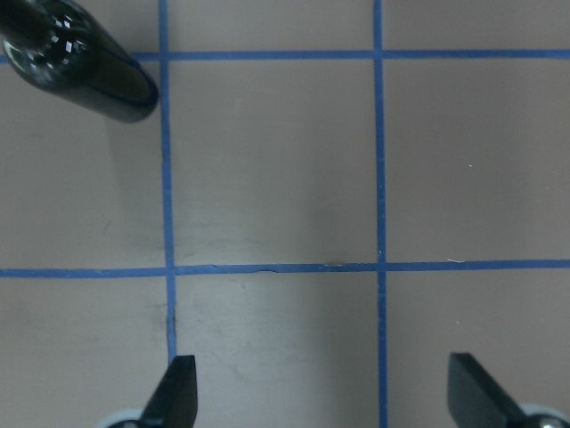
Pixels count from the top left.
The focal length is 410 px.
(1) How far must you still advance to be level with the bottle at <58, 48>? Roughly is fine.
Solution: About 6 in.
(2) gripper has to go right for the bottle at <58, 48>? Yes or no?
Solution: No.
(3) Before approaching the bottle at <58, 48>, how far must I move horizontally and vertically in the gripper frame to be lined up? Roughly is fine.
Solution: Left by 7 in / up by 6 in.
